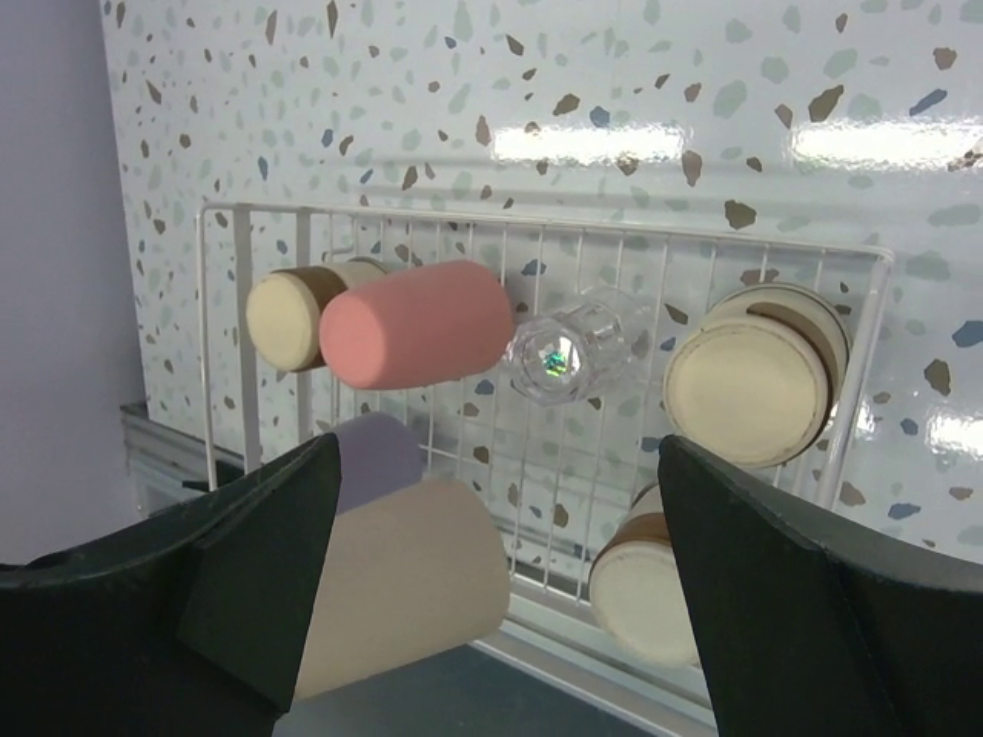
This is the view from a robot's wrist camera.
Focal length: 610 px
jaw tip to the tan-based cup @ (636,587) distance:
17.4 centimeters
